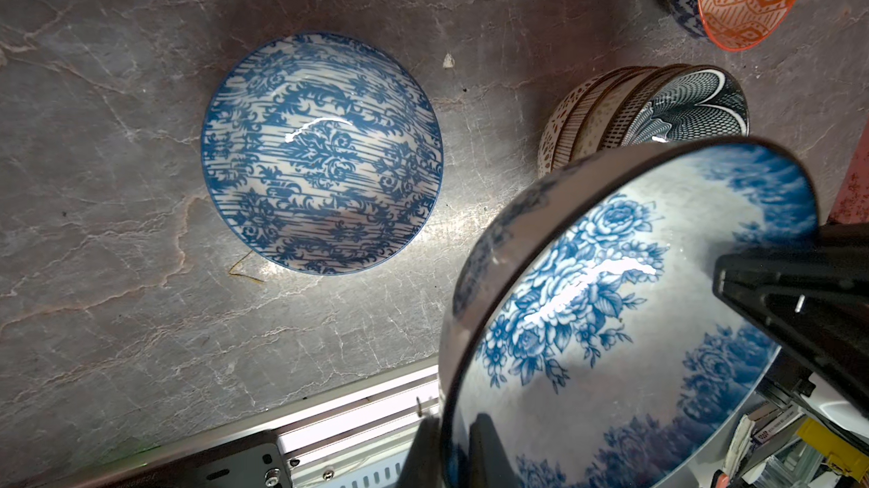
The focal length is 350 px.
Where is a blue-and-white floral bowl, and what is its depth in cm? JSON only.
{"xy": [322, 144], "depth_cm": 22.0}
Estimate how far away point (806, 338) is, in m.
0.101
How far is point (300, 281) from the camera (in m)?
0.255
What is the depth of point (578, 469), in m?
0.125
